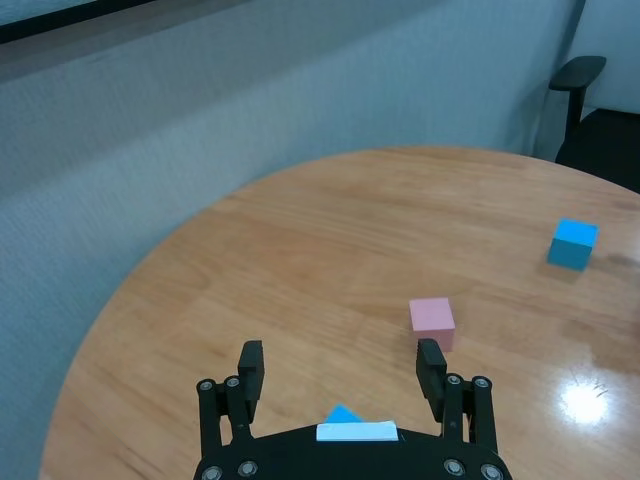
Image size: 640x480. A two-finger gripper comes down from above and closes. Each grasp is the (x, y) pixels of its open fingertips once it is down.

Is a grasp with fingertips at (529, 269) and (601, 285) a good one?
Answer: No

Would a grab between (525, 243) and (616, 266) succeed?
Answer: Yes

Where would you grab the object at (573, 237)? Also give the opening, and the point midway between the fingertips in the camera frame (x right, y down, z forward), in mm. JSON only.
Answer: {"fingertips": [[538, 244], [602, 259]], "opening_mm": 51, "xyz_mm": [230, 7, 353]}

